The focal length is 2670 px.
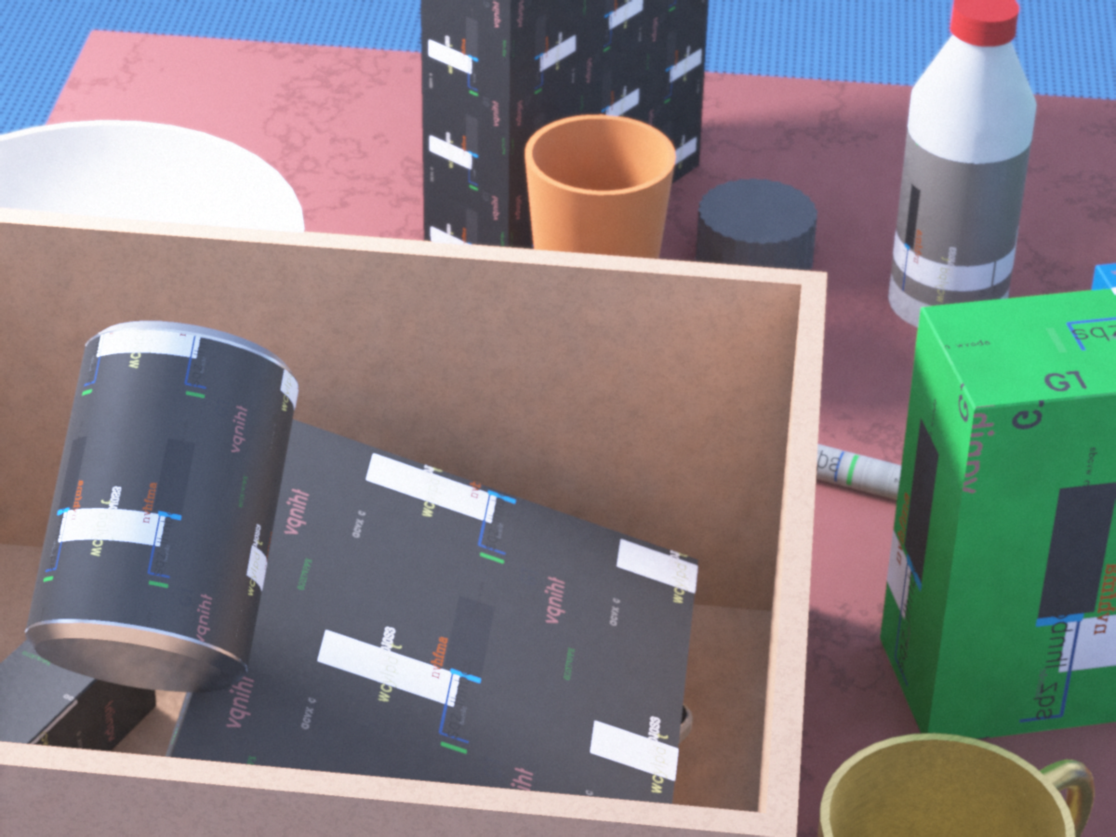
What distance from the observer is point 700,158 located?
1414mm

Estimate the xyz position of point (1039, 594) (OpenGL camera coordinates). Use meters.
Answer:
(0.185, -0.068, -1.026)

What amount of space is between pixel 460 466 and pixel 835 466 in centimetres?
18.8

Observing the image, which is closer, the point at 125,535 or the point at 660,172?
the point at 125,535

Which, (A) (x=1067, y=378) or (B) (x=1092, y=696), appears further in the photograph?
(B) (x=1092, y=696)

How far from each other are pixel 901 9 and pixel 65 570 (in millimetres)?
2060

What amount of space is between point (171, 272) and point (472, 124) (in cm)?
25.4

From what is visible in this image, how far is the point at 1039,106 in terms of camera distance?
146.4 centimetres

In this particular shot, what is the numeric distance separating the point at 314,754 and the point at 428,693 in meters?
0.057

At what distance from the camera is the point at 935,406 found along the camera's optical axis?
3.306ft

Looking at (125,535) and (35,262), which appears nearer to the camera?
(125,535)

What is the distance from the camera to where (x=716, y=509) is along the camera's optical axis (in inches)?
43.07

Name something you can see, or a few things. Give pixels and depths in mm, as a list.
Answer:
- bottle (963, 166): 1234 mm
- cap (756, 226): 1309 mm

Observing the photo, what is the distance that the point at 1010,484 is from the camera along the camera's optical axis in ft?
3.241

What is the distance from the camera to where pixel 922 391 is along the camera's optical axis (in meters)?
1.022

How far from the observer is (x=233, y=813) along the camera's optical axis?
81.2 cm

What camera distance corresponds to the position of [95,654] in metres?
0.876

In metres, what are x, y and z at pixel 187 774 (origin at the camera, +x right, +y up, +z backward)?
(-0.112, -0.108, -0.809)
